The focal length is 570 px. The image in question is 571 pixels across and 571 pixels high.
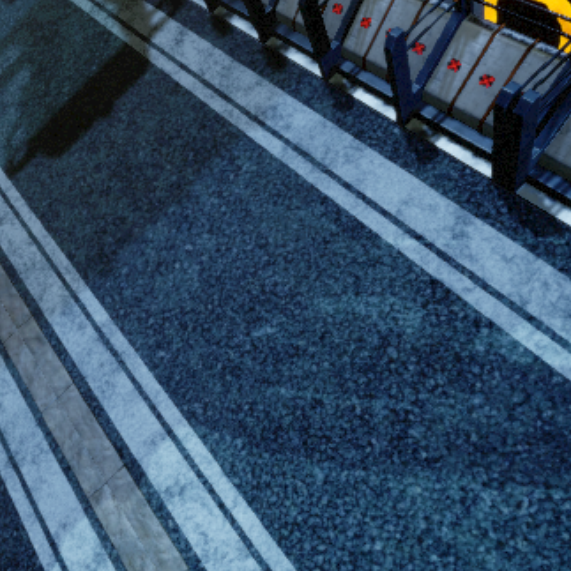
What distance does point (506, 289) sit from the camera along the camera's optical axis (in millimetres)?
5647

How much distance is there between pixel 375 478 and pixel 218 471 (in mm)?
1507

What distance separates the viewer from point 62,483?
19.9 ft

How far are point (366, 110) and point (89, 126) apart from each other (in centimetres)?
405

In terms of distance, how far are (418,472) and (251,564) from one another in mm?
1720

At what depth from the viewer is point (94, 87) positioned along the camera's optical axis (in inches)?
330

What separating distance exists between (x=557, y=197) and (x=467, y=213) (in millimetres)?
740

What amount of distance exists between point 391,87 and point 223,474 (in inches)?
167

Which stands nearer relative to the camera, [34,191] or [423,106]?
[423,106]

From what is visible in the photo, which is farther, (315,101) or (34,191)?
(34,191)

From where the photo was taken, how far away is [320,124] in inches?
272

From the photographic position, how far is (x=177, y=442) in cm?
588

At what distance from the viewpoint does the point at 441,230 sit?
602 centimetres

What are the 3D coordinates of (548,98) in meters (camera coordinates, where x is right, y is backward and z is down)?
(2.24, -5.55, -1.66)

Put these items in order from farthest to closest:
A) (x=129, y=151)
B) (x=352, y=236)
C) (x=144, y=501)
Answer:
(x=129, y=151) > (x=352, y=236) > (x=144, y=501)

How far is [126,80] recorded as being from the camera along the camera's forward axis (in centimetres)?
822

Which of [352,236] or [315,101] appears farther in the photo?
[315,101]

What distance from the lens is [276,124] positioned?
7101 millimetres

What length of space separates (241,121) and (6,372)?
14.7 ft

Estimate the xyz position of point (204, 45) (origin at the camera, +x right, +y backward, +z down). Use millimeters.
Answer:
(-1205, -8010, -3440)

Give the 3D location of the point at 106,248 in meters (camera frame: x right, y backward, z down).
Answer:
(-2.36, -7.12, -0.49)

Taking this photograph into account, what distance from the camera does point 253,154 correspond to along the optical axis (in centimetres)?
703

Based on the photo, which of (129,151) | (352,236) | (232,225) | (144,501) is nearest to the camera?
(144,501)
